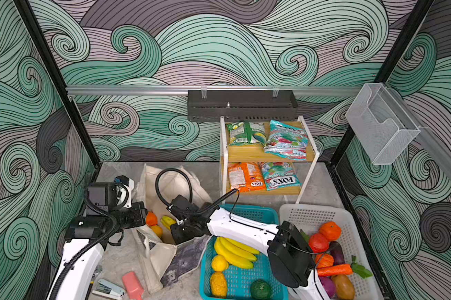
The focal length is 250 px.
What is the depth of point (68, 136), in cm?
103.6
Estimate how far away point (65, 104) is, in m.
1.002
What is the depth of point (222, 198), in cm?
59.2
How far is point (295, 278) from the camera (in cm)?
53.2
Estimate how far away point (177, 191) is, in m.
0.910
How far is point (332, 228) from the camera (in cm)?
92.8
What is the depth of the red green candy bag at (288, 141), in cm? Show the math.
Actual size ≈ 11.7 cm
Edges: (269, 137), (306, 145)
Apparent size = √((306 - 269)² + (145 - 137)²) = 38 px
Depth = focal length × actual size / apparent size = 250 × 11.7 / 38 = 77.0 cm
